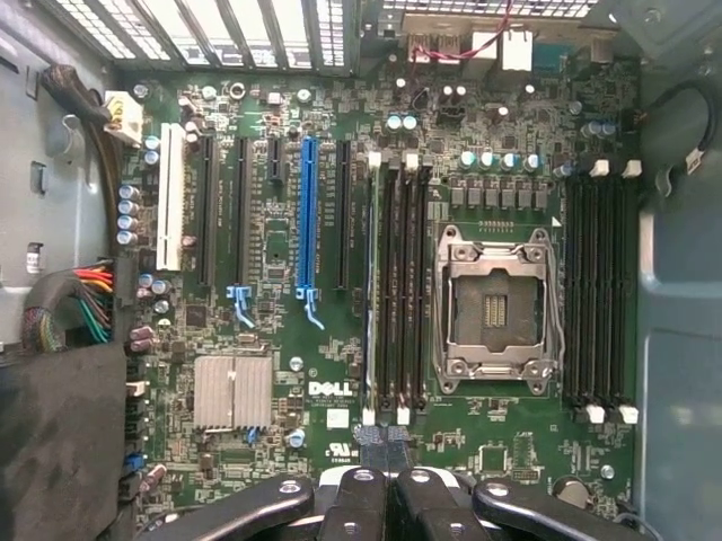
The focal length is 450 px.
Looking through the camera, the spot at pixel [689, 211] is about 0.245 meters away.
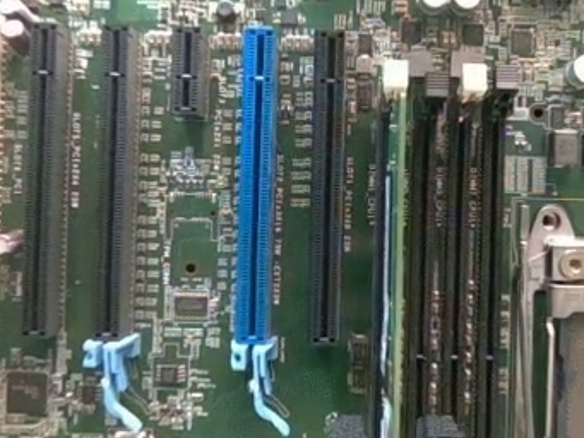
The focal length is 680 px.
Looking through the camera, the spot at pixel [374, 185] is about 0.203 meters away.
